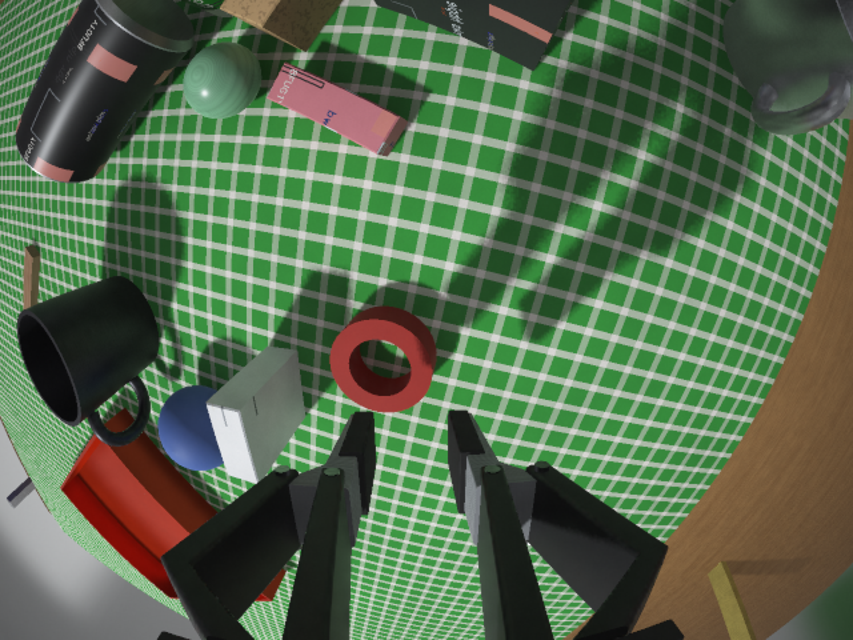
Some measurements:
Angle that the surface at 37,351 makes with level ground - 88 degrees
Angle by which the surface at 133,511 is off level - 0 degrees
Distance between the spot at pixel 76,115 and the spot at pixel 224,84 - 8.9 cm
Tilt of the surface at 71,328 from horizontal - 88 degrees
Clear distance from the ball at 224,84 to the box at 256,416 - 12.9 cm
